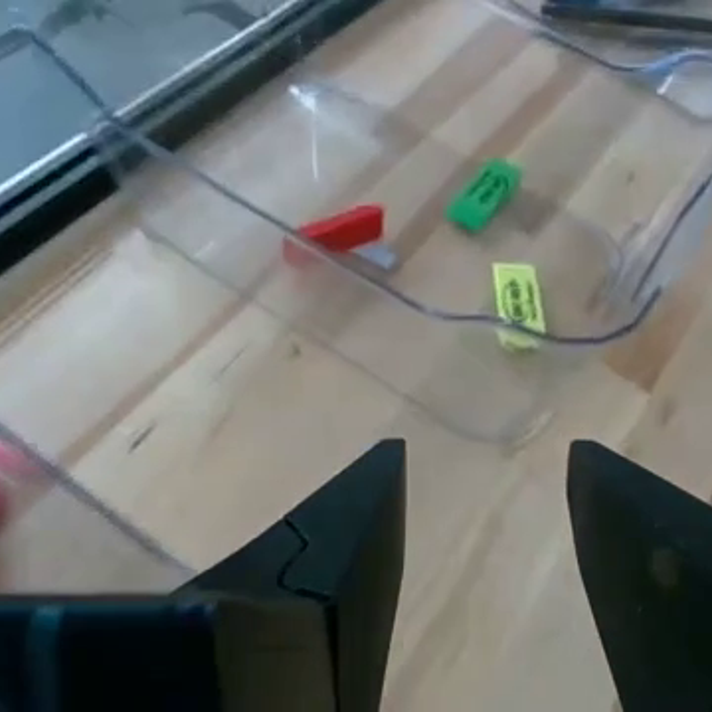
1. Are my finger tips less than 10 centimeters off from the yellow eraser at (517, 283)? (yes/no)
no
